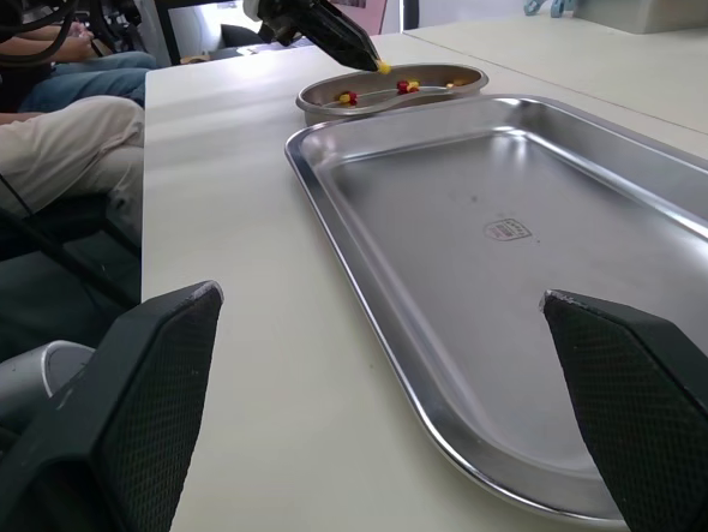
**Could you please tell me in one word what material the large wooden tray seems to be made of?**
Metal

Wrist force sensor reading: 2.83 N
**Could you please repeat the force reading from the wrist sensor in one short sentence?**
The wrist force sensor reads 2.83 N.

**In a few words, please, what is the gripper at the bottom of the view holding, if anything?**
Nothing at all.

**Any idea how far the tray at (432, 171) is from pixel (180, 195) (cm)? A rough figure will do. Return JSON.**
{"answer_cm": 19}

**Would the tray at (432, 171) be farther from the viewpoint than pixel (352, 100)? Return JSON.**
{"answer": false}

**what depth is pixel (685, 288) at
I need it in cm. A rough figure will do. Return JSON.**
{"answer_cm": 22}

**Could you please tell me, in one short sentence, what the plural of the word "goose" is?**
The plural of "goose" is "geese".

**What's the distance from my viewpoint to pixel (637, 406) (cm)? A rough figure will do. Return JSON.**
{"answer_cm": 7}

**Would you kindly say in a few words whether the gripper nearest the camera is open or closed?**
It is open.

